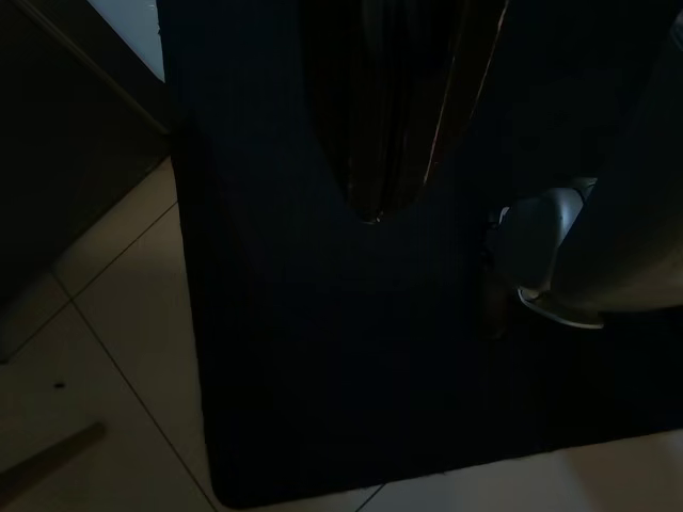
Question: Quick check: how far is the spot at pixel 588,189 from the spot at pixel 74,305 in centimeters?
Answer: 86.3 centimetres.

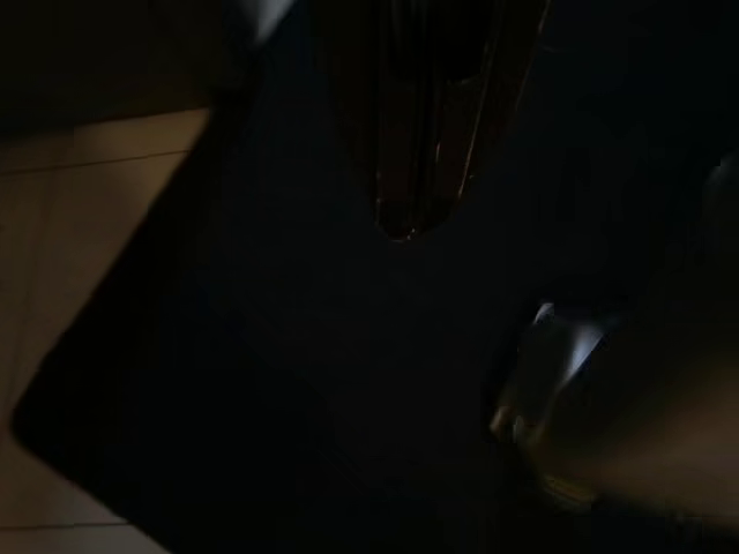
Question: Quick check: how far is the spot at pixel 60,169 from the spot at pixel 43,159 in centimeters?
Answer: 5.0 centimetres.

